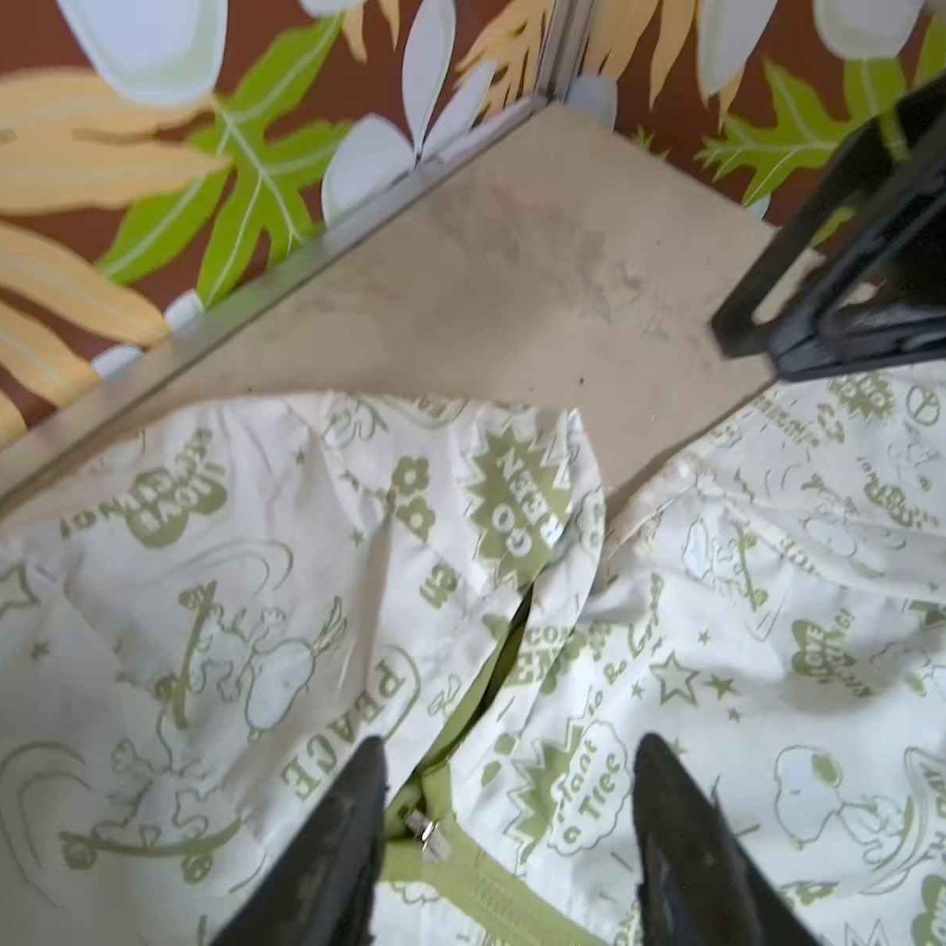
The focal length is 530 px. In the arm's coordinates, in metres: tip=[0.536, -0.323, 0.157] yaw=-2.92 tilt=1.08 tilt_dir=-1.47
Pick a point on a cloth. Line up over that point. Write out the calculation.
Cloth: at (248, 599)
Spot straight below the gripper: (442, 807)
Error right in the image ~ -0.078 m
Error up in the image ~ 0.063 m
Image right, in the arm's axes = (cos(yaw), sin(yaw)) = (cos(-2.92), sin(-2.92)) = (-0.976, -0.220)
Image up, in the arm's axes = (-sin(yaw), cos(yaw)) = (0.220, -0.976)
Move = error right * image right + error up * image up = -0.078 * (-0.976, -0.220) + 0.063 * (0.220, -0.976) = (0.090, -0.044) m
Goal = tip + move = (0.536, -0.323) + (0.090, -0.044) = (0.626, -0.367) m
Length of the move = sqrt(0.090**2 + (-0.044)**2) = 0.100 m
Lined up before moving (within 0.02 m)? 0.100 >= 0.02, so no
